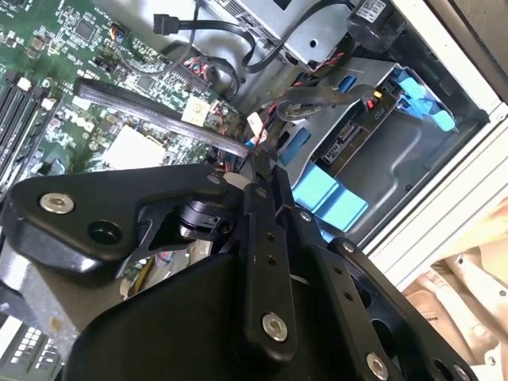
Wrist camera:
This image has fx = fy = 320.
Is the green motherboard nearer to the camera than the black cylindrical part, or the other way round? black cylindrical part
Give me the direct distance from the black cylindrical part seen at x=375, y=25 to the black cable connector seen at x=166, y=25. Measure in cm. 15.1
